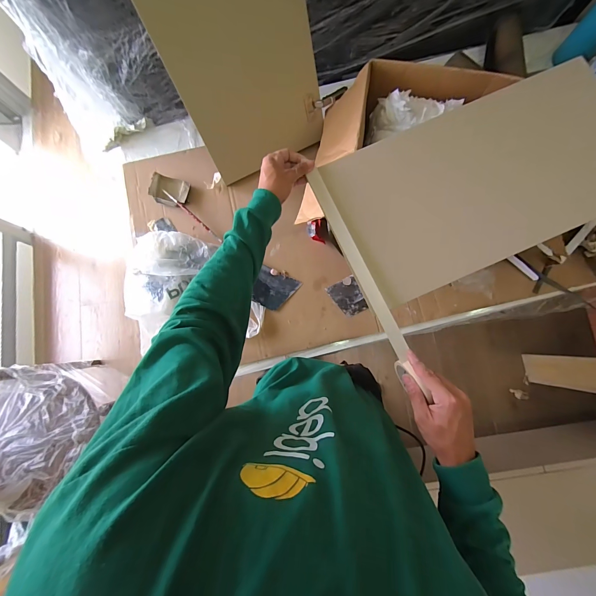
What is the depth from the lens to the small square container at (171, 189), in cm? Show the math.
Edge pixels: (149, 185), (188, 197)
Actual size across the line of sight ≈ 11.1 cm
Apparent size = √((188 − 149)² + (197 − 185)²) = 41 px
Focal length ≈ 290 px
Depth = focal length × actual size ÷ apparent size = 290 × 11.1 ÷ 41 = 78.5 cm
